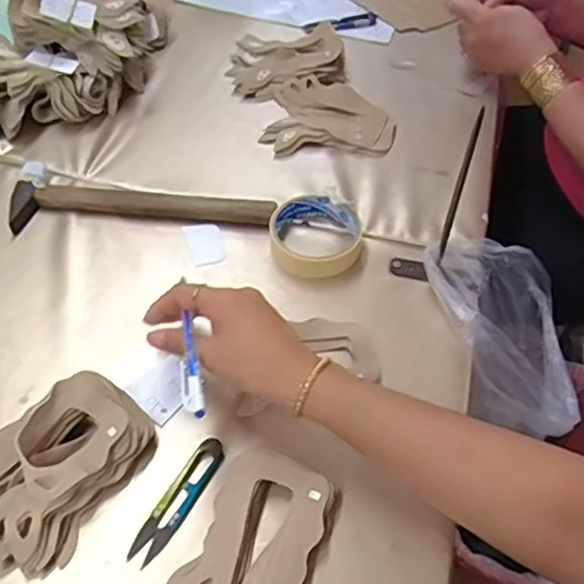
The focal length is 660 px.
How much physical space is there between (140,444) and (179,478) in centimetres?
3.7

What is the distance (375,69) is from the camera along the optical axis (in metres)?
0.809

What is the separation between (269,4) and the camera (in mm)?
915

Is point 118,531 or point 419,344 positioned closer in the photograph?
point 118,531

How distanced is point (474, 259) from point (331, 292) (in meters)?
0.135

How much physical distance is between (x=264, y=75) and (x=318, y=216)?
0.732ft

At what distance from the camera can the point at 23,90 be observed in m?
0.679

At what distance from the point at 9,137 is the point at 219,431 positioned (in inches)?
16.09

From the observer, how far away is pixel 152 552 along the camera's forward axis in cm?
44.0

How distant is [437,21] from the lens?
865mm

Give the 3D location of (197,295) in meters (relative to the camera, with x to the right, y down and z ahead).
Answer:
(-0.068, 0.002, 0.472)

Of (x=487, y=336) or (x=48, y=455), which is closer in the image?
(x=48, y=455)

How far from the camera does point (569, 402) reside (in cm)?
66.2

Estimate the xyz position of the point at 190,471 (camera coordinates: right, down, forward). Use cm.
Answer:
(-7.4, 12.9, 47.3)

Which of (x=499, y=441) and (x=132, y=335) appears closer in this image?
(x=499, y=441)

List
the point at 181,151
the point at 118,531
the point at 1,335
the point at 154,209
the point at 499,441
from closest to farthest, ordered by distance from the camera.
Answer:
the point at 499,441
the point at 118,531
the point at 1,335
the point at 154,209
the point at 181,151

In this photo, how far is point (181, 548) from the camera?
440 millimetres

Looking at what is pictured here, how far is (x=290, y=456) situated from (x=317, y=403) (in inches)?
2.95

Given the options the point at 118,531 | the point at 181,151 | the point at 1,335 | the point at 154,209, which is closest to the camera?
the point at 118,531

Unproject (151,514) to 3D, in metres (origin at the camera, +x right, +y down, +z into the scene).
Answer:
(-0.097, 0.154, 0.455)

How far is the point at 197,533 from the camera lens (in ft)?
1.455

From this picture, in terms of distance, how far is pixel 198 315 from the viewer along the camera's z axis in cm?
47.5

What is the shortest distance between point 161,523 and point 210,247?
25.7cm
